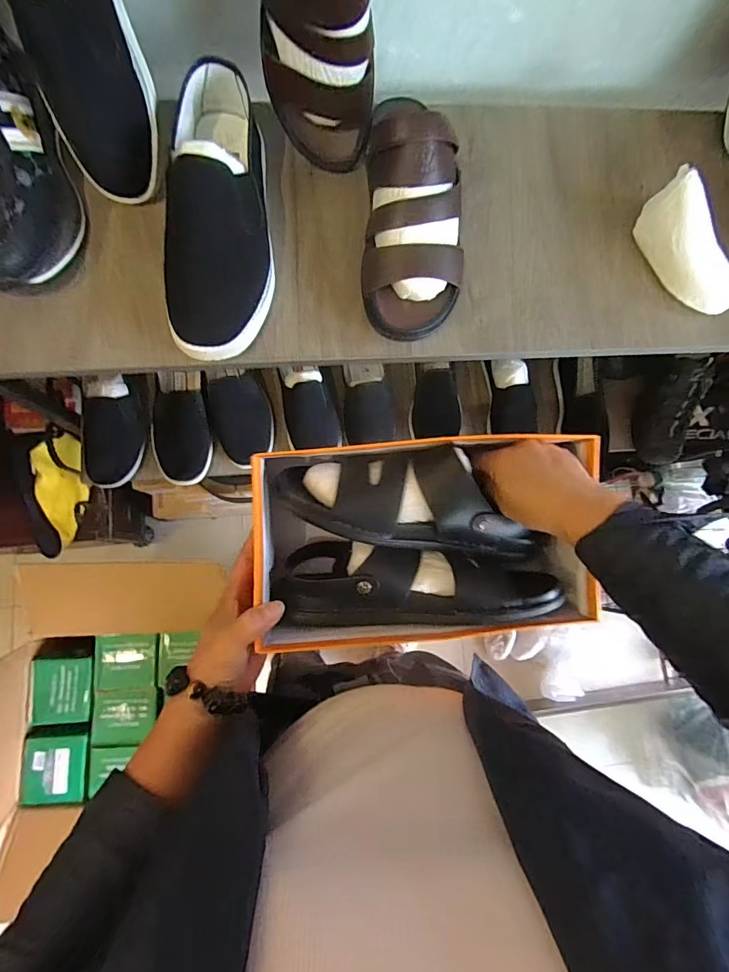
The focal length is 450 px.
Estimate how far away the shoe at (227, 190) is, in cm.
40.7
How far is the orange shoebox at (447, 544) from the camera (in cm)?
44.1
